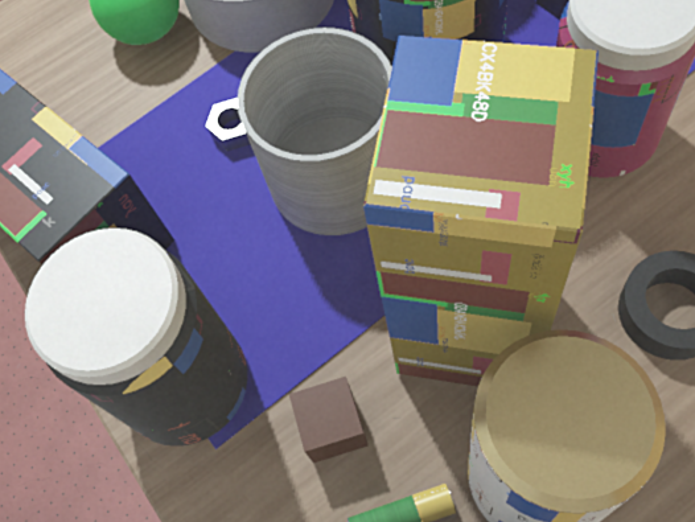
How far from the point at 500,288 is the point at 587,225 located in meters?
0.17

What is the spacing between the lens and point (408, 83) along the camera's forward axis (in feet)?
0.93

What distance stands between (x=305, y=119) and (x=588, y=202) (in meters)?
0.17

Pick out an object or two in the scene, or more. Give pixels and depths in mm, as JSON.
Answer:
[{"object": "jar", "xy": [136, 337], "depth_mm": 325}, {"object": "can", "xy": [562, 435], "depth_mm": 296}, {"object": "nut", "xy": [221, 120], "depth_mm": 506}]

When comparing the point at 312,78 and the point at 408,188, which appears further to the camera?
the point at 312,78

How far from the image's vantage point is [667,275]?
43.3 cm

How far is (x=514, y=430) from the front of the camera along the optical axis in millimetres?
299

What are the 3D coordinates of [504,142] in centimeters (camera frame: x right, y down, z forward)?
(5.0, -3.8, 26.9)

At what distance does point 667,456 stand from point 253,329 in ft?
0.71

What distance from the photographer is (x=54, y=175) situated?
416mm

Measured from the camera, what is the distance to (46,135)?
0.43 metres

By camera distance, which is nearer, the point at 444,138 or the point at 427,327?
the point at 444,138

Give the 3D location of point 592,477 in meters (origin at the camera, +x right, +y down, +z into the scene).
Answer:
(0.084, 0.074, 0.290)

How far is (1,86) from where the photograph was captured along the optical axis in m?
0.44

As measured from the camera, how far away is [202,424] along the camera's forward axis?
0.41 m

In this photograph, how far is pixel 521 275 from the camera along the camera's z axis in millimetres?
292

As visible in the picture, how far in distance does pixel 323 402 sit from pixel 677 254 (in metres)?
0.19

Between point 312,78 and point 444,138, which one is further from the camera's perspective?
point 312,78
